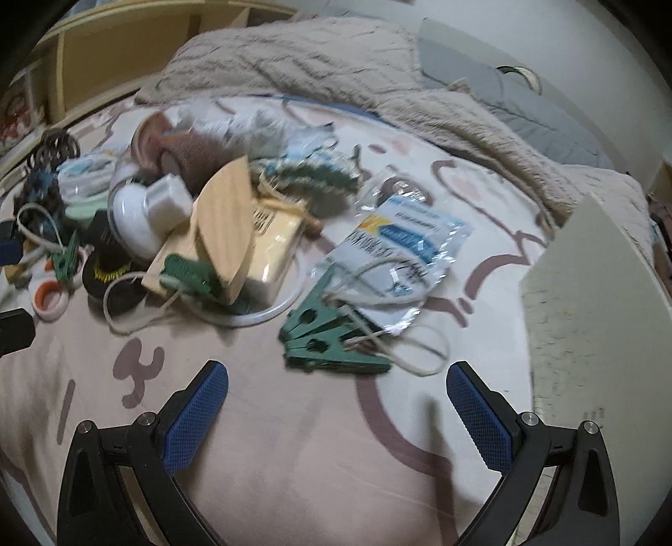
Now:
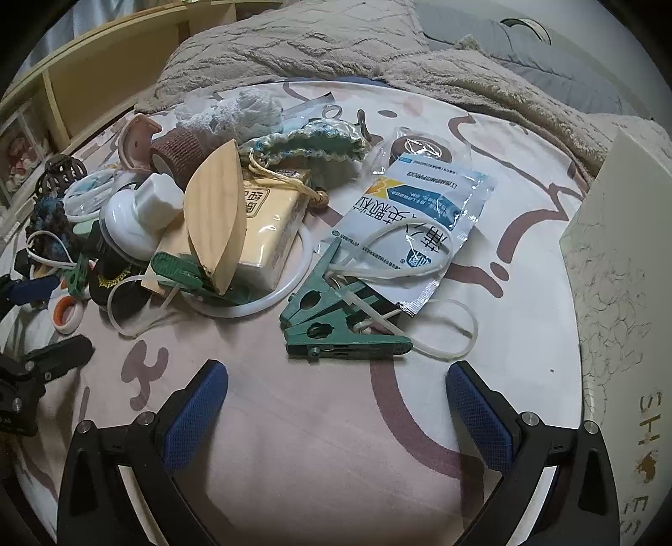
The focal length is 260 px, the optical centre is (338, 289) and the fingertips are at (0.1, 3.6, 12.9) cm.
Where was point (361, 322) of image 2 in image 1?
[351, 339]
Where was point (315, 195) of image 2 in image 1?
[313, 222]
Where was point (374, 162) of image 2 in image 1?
[364, 197]
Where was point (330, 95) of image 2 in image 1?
[331, 126]
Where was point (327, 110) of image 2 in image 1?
[325, 139]
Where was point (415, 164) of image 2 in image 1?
[403, 206]
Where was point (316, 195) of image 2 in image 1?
[314, 223]
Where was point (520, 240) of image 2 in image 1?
[485, 279]
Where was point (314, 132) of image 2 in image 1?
[321, 165]
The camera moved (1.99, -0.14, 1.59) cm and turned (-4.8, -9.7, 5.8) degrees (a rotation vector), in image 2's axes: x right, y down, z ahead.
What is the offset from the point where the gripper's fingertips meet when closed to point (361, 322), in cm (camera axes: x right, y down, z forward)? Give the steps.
Same point in image 1: (351, 339)
Lens distortion: small
With the camera's turn undone = (351, 339) rotated by (4.8, 9.7, -5.8) degrees = (399, 314)
Parallax in x = 399 − 361 = 38 px
Pixels from centre = 399 − 338 = 61 px
Depth = (focal length × move right − pixels from centre × move ahead) ÷ parallax = (260 × 1.99 − 61 × 1.59) ÷ 38 = (517.4 − 96.99) ÷ 38 = 420.41 ÷ 38 = 11.1 cm
Right of the camera = (x − centre x) × depth ÷ focal length = (361 − 338) × 11.1 ÷ 260 = 1.0 cm
Down from the camera = (y − centre y) × depth ÷ focal length = (322 − 289) × 11.1 ÷ 260 = 1.4 cm
Offset = (right, down, depth) − fingertips = (1.0, 1.4, 11.1) − (0.1, 3.6, 12.9) = (0.9, -2.2, -1.8) cm
Between the fingers? no
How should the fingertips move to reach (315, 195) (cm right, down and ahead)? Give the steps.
Same point in image 1: (313, 222)
Lens distortion: small
With the camera's turn undone = (313, 222) rotated by (4.8, 9.7, -5.8) degrees = (349, 199)
Parallax in x = 349 − 315 = 34 px
Pixels from centre = 349 − 338 = 11 px
Depth = (focal length × move right − pixels from centre × move ahead) ÷ parallax = (260 × 1.99 − 11 × 1.59) ÷ 34 = (517.4 − 17.49) ÷ 34 = 499.91 ÷ 34 = 14.7 cm
Right of the camera ≈ -1.4 cm
Down from the camera ≈ -5.6 cm
Offset = (right, down, depth) − fingertips = (-1.4, -5.6, 14.7) − (0.1, 3.6, 12.9) = (-1.5, -9.2, 1.8) cm
Between the fingers? no
